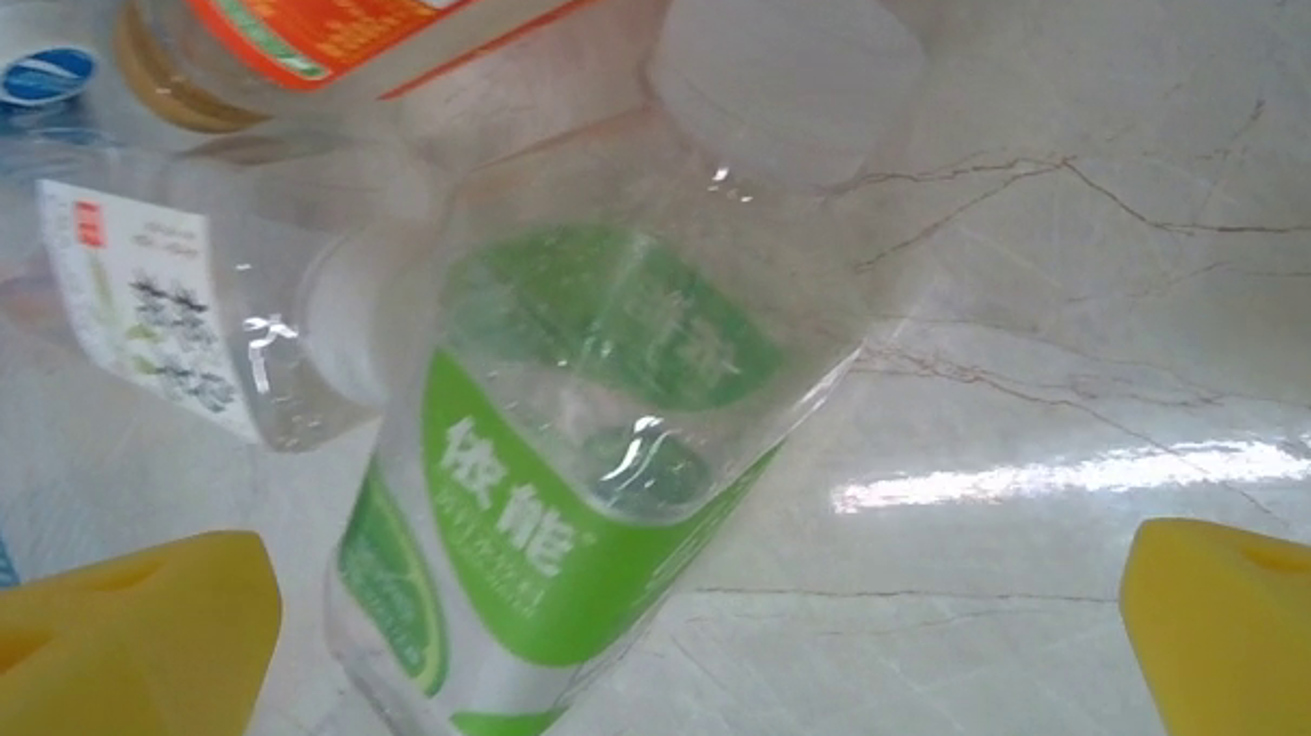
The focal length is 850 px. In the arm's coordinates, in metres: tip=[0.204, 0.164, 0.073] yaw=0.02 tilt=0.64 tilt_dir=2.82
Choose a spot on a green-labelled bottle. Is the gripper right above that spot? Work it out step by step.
Green-labelled bottle: pixel (587, 529)
Spot straight below the gripper: (911, 375)
Offset right in the image ≈ -0.025 m
Offset up in the image ≈ -0.009 m
Image right, in the arm's axes = (cos(yaw), sin(yaw)) = (cos(0.02), sin(0.02)) = (1.000, 0.020)
Image up, in the arm's axes = (-sin(yaw), cos(yaw)) = (-0.020, 1.000)
Move = offset right × image right + offset up × image up = -0.025 × (1.000, 0.020) + (-0.009) × (-0.020, 1.000) = (-0.025, -0.009) m
Goal = tip + move = (0.204, 0.164) + (-0.025, -0.009) = (0.179, 0.155) m
Length of the move = √((-0.025)² + (-0.009)²) = 0.027 m
Lined up (within 0.02 m)? 0.027 ≥ 0.02, so no
